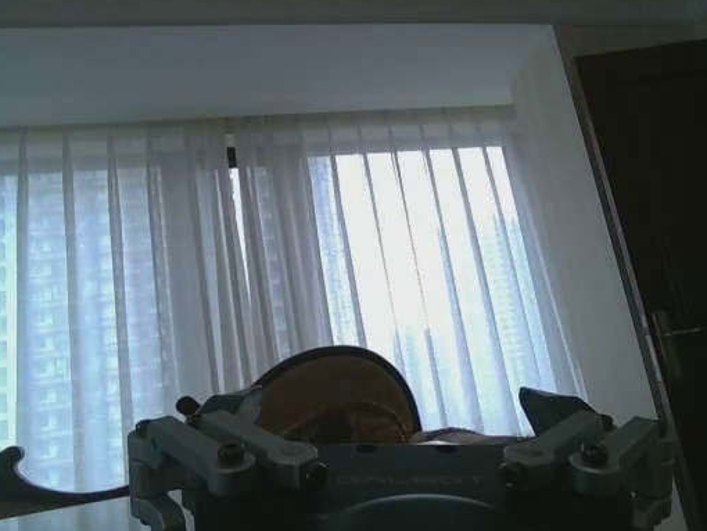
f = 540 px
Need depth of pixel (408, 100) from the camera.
260.5 cm.
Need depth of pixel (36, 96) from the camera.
217.3 cm.
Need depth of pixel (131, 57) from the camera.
199.4 cm.
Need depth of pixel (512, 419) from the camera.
255.6 cm.
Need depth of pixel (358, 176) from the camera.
279.7 cm.
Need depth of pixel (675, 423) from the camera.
165.7 cm.
